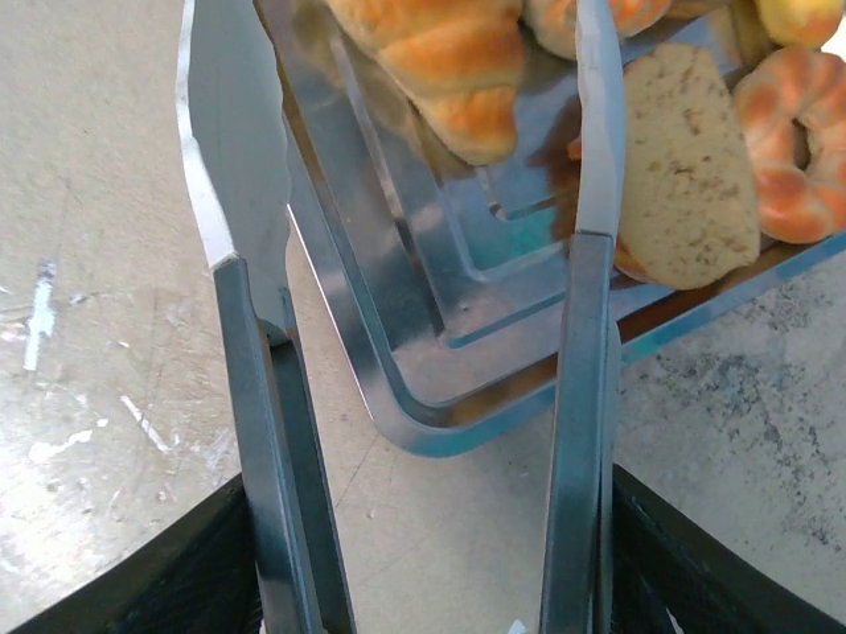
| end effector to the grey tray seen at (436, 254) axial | 5.6 inches. |
